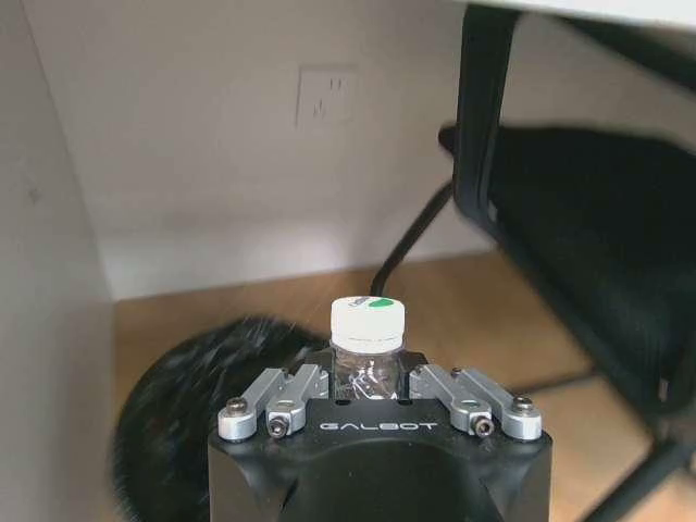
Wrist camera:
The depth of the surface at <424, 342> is 0.862 meters.
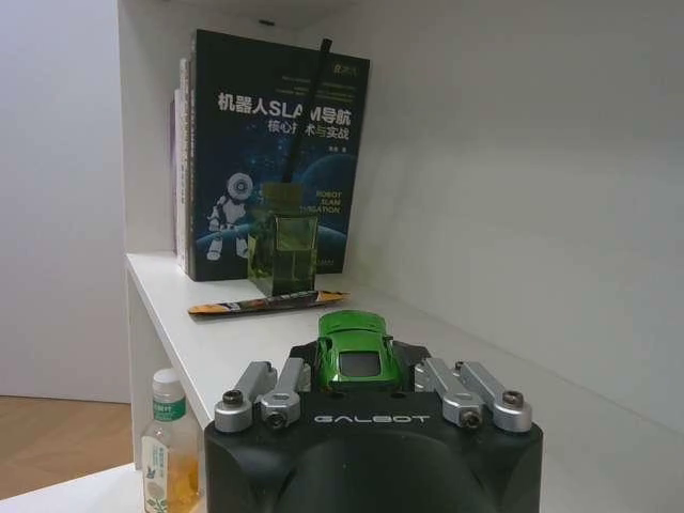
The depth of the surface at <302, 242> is 0.418 meters.
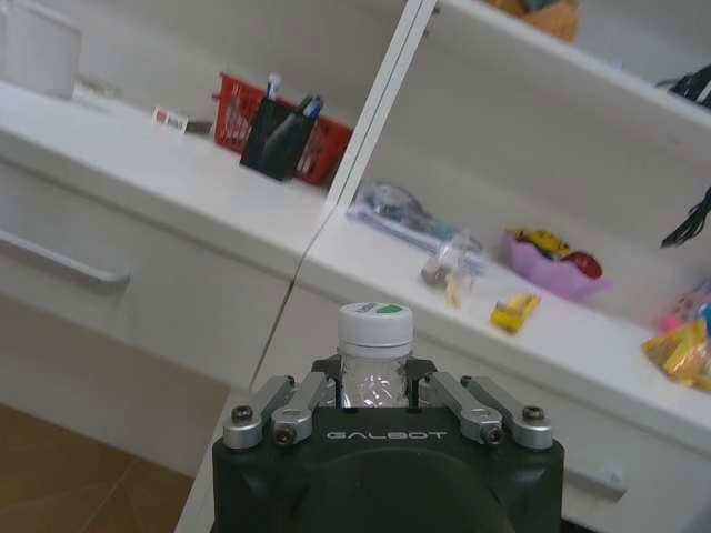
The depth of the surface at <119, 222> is 0.400 meters.
